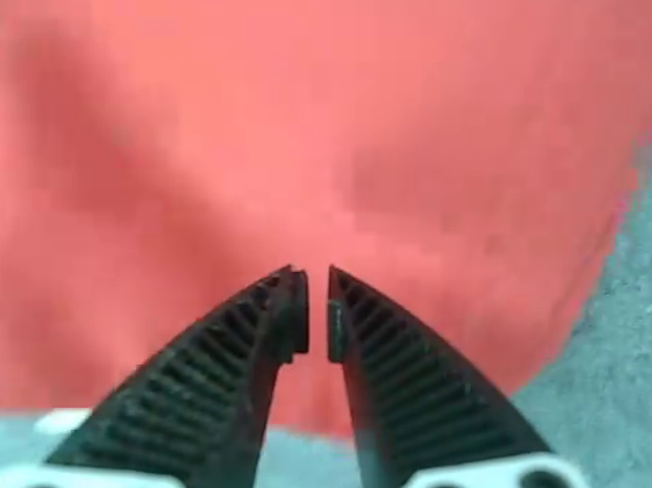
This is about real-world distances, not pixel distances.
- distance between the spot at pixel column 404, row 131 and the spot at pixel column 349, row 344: 8 cm
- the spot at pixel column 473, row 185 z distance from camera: 18 cm
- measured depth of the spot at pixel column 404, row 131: 17 cm
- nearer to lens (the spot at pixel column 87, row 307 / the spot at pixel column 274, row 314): the spot at pixel column 274, row 314
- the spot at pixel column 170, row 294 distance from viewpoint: 19 cm
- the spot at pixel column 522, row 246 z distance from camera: 19 cm
